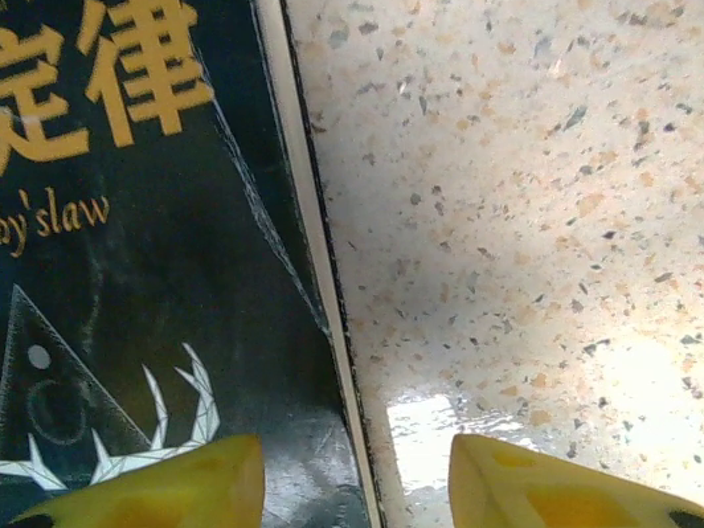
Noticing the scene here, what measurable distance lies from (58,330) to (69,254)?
0.061ft

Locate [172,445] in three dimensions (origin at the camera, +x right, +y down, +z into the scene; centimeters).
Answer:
(-4.0, 4.1, 11.6)

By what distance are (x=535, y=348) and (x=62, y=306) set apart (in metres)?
0.10

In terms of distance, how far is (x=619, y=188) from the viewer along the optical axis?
0.329 ft

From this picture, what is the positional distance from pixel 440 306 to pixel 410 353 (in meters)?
0.01

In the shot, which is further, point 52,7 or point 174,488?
point 52,7

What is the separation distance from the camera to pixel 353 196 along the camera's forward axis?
0.367ft

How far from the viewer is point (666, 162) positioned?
98 millimetres

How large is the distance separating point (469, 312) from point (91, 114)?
8.8cm

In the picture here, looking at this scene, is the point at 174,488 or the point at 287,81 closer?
the point at 174,488

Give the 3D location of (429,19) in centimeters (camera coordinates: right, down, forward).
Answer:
(1.5, -4.8, 10.2)

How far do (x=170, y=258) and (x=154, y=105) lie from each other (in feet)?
0.10

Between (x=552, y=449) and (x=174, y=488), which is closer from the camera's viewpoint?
(x=174, y=488)

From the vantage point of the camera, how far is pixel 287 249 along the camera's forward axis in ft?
0.32

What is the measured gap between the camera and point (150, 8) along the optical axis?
95 millimetres

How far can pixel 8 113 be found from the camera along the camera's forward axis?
0.11m

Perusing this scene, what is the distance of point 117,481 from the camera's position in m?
0.07

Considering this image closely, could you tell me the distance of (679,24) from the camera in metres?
0.09

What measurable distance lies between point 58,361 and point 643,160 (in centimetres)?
13.2

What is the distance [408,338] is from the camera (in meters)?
0.12

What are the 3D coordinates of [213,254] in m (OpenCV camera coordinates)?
(-0.027, -0.002, 0.103)
